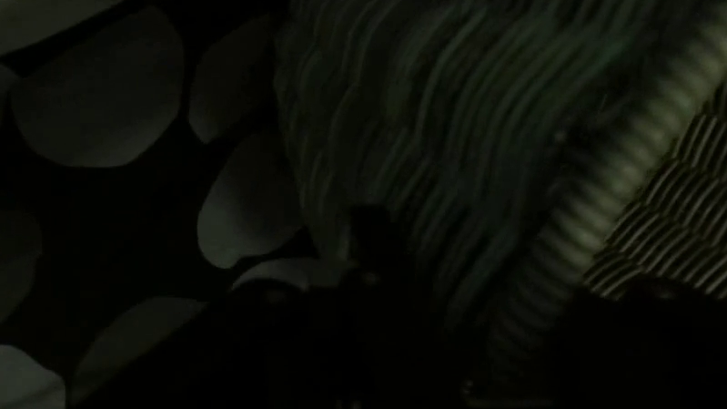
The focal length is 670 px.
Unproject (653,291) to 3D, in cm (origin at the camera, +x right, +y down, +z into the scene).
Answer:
(5.1, 1.5, 12.7)

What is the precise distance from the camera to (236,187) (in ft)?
1.193

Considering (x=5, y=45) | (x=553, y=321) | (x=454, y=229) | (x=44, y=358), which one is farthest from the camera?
(x=44, y=358)

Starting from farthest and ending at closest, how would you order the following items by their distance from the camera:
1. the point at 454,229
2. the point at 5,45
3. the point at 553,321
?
the point at 5,45 → the point at 454,229 → the point at 553,321

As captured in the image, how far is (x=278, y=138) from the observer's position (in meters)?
0.365

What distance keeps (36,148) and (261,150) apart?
0.385ft

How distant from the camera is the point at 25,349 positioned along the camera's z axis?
33.8 cm

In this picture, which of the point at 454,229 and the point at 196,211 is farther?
the point at 196,211

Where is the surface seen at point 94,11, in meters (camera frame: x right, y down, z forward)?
(-0.117, -0.084, 0.277)

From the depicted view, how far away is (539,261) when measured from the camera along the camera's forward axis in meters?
0.115

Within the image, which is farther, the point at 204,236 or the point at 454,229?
the point at 204,236

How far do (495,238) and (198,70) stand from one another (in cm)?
23.1

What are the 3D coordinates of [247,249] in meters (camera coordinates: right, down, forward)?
(-0.069, 0.026, 0.390)

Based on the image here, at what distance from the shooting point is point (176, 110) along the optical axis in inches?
12.67

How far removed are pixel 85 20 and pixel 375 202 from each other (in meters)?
0.186

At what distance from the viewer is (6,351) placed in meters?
0.332

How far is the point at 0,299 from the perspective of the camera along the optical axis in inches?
12.46

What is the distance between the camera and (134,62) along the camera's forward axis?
0.298 m

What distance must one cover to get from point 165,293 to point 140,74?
0.435 ft

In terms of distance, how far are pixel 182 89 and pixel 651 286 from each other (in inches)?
9.71

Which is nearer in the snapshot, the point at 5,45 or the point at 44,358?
the point at 5,45

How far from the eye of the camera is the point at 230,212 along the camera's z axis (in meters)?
0.371
